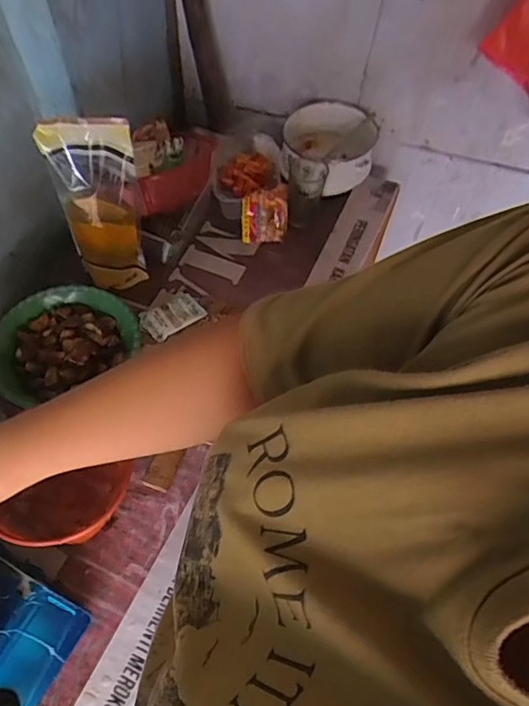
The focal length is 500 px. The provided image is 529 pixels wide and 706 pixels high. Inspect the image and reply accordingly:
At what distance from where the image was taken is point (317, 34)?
103.7cm

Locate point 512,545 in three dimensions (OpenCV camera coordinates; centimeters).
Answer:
(7.9, 6.6, 16.3)

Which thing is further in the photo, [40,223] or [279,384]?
[40,223]

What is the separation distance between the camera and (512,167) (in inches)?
40.97

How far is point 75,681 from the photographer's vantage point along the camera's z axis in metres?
0.49

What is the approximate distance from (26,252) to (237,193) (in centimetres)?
40.7

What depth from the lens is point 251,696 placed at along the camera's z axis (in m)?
0.17

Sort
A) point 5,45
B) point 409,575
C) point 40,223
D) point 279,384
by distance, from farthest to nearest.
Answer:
point 40,223, point 5,45, point 279,384, point 409,575

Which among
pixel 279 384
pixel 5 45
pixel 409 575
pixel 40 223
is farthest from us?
pixel 40 223

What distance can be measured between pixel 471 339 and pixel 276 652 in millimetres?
146

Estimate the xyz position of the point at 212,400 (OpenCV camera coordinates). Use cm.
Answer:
(-4.3, 4.4, 37.5)

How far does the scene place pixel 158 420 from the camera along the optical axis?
361mm

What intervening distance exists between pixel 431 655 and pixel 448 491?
5.7 centimetres

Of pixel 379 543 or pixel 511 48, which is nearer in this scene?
pixel 379 543

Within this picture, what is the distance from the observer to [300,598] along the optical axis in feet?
0.61

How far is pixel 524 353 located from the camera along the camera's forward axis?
18.2 centimetres

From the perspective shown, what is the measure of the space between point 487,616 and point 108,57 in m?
1.01

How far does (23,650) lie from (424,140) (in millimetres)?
1046

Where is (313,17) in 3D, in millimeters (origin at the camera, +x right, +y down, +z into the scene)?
(61, -524, 1003)

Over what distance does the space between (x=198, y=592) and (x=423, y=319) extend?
0.17 m

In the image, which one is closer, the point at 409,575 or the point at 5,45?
the point at 409,575

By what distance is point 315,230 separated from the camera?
0.99m

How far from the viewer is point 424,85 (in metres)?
0.98
